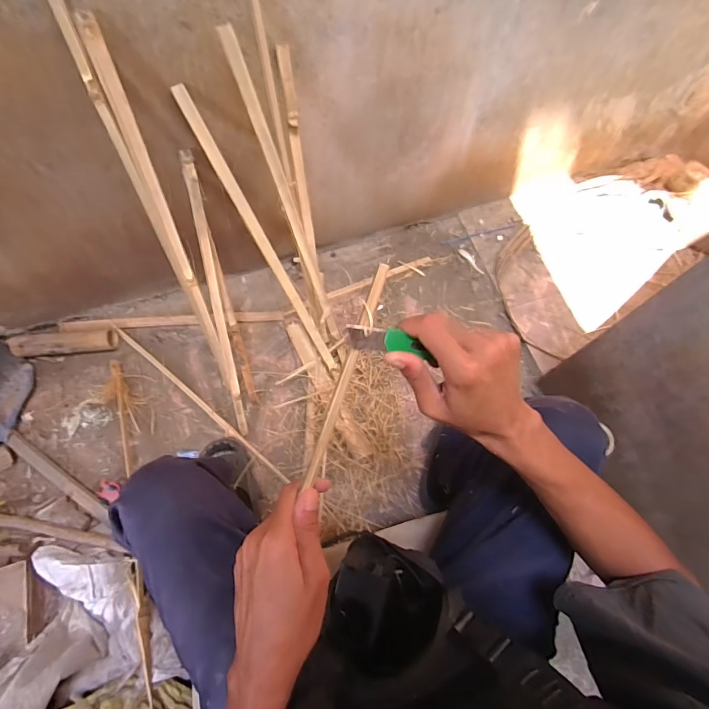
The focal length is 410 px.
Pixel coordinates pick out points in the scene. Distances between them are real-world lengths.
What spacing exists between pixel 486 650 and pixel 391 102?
36.89 inches

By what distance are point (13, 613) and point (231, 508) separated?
0.71m

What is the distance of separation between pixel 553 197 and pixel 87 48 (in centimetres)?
121.0

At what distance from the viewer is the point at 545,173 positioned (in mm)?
1225

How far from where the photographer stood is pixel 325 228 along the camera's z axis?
1.13 metres

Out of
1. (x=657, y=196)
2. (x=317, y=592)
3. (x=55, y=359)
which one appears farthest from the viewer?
(x=657, y=196)

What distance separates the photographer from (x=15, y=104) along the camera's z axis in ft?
2.11

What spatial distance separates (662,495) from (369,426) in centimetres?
57.8

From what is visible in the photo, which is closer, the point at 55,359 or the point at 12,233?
the point at 12,233

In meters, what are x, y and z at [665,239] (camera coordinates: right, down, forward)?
(0.911, -0.336, 1.222)

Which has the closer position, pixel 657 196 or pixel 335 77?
pixel 335 77

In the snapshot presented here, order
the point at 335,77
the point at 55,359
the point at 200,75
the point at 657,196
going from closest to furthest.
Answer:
the point at 200,75 < the point at 335,77 < the point at 55,359 < the point at 657,196

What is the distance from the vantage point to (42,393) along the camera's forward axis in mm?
1040

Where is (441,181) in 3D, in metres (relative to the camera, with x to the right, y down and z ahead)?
(0.233, -0.463, 1.114)

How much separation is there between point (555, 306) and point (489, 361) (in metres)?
0.94

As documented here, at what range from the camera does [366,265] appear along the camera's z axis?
1.23 metres

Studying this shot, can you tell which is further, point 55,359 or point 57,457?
point 55,359

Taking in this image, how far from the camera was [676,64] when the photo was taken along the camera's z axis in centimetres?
102.7

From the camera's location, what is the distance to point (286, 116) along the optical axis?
0.75 m

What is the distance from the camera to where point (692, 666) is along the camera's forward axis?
273 mm

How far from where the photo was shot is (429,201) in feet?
3.87

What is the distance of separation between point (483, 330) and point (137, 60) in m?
0.91

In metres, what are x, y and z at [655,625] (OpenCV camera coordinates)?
(0.244, 0.220, 0.328)
